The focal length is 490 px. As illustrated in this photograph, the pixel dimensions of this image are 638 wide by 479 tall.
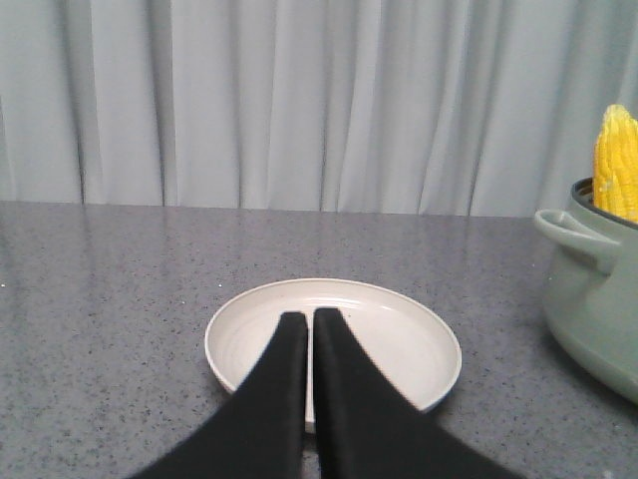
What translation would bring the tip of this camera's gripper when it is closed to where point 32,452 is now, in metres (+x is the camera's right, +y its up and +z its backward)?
(-0.166, -0.110, -0.181)

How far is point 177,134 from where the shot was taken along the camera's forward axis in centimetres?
73.7

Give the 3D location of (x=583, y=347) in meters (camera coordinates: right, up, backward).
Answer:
(0.203, -0.094, -0.369)

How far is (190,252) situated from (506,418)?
0.39m

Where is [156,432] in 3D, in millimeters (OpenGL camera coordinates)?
(-97, -137, -322)

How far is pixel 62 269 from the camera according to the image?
1.788 ft

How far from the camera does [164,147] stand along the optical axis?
0.76 meters

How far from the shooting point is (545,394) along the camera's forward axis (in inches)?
14.72

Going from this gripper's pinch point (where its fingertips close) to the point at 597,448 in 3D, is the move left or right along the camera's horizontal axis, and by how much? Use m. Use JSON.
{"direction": "right", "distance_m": 0.187}

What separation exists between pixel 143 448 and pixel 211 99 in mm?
526

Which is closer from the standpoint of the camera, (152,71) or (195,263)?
(195,263)

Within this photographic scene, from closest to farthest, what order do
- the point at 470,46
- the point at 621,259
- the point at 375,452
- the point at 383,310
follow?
1. the point at 375,452
2. the point at 621,259
3. the point at 383,310
4. the point at 470,46

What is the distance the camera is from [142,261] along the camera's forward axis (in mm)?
574

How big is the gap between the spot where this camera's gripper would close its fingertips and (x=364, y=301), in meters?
0.35

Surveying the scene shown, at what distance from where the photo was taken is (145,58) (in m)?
0.70

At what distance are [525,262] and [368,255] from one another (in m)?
0.19

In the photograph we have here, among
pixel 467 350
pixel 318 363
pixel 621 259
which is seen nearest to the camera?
pixel 318 363

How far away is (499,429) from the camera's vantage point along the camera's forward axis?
0.34 metres

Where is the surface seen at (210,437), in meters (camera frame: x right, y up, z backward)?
(-0.013, -0.030, -0.069)

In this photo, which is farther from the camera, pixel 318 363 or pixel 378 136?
pixel 378 136

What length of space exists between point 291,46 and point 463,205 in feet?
1.20

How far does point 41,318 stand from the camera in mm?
448

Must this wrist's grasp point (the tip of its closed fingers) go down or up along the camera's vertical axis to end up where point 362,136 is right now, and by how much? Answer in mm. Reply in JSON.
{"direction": "up", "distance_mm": 155}

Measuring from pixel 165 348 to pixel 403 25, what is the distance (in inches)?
21.63

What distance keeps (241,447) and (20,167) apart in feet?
2.66

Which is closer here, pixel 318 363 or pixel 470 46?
pixel 318 363

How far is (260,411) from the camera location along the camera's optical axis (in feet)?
0.25
